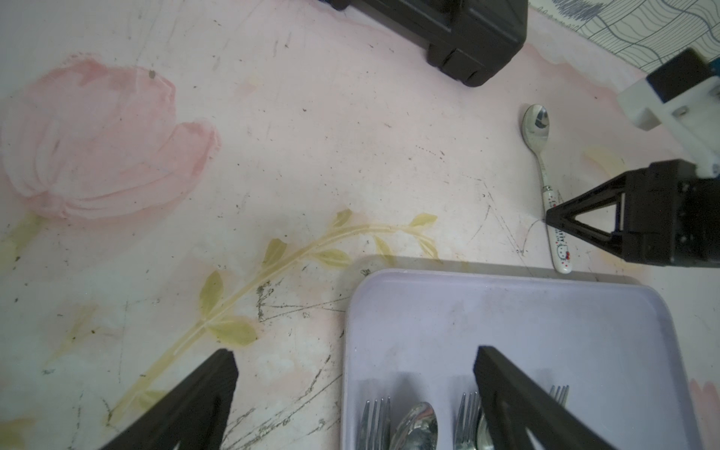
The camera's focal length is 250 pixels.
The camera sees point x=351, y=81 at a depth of 237 mm.
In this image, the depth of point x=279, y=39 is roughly 224 mm.
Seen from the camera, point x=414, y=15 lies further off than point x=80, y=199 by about 73 mm.
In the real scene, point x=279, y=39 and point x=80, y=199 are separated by 185 mm, point to point.
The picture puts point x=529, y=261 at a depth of 254 mm.
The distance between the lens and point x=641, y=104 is 202 mm.
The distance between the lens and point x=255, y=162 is 193 mm.
